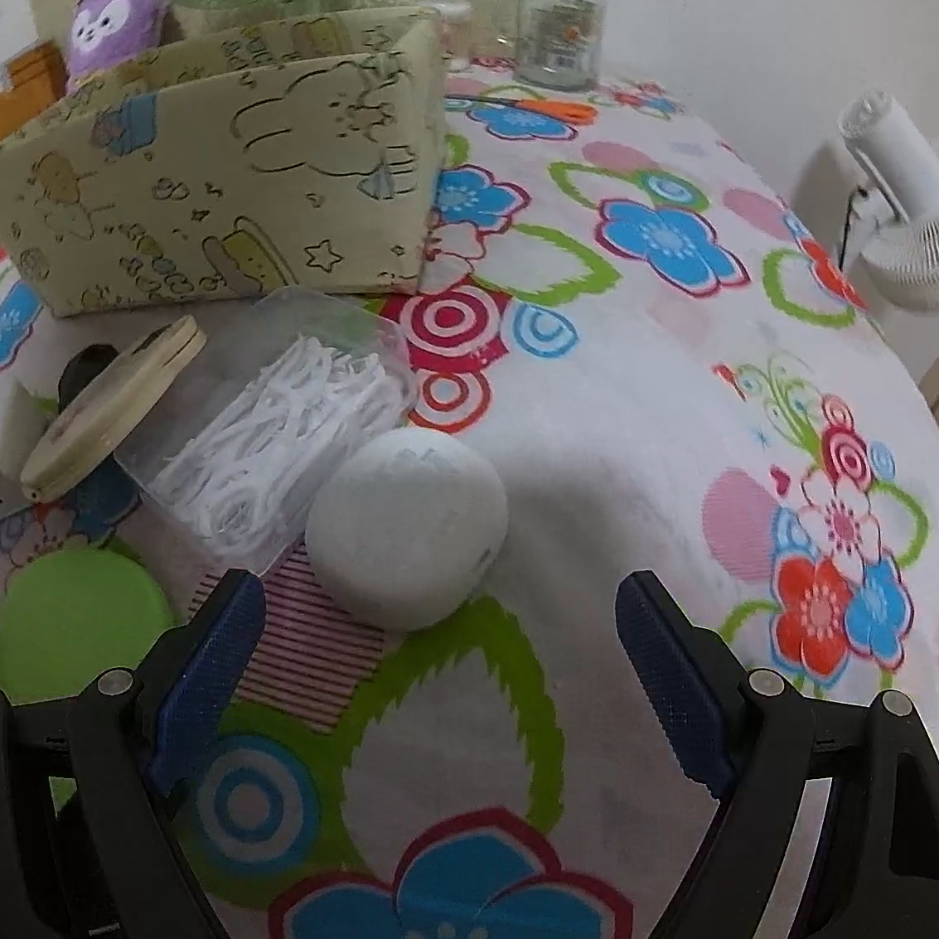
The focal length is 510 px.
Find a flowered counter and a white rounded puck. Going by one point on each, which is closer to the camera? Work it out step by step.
Flowered counter: at (651, 403), depth ~ 16.5 cm
White rounded puck: at (407, 526), depth ~ 12.2 cm
Compare the depths: 12.2 < 16.5
Closer to the camera: white rounded puck
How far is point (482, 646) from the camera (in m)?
0.122
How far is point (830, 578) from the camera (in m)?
0.124
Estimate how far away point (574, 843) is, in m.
0.091
